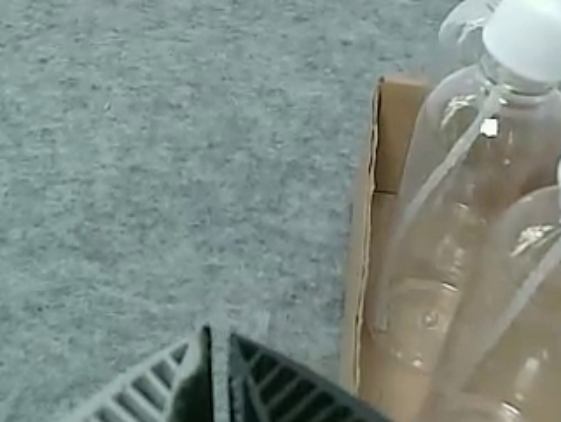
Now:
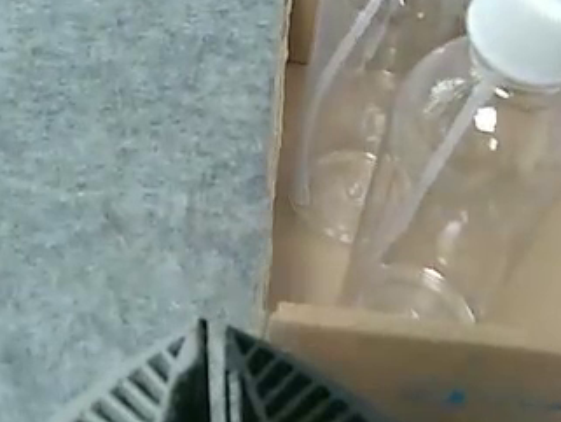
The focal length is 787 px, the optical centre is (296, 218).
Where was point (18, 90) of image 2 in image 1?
[116, 204]
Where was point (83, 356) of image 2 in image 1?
out of view
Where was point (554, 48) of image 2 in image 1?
out of view
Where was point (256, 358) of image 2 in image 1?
on the gripper
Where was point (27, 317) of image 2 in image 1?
out of view
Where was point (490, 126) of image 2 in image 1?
out of view
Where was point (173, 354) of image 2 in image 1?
on the gripper
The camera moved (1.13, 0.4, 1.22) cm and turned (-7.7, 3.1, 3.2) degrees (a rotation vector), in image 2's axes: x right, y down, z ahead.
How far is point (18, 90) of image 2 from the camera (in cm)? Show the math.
Match in image 1: (116, 204)
Lens distortion: small
With the camera's turn undone = (116, 204) rotated by (7.7, -3.1, -3.2) degrees = (65, 108)
Shift in x = 65 - 18 = 47 px
Pixels from centre = 65 - 296 = -231 px
Depth = (focal length * move right - pixels from centre * move ahead) / shift = (787 * 1.13 - (-231) * 1.22) / 47 = (889.31 - (-281.82)) / 47 = 1171.13 / 47 = 24.9 cm
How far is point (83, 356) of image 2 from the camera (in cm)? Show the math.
Match in image 1: out of view, so can't triangulate
Depth by eye ~ 19.8 cm
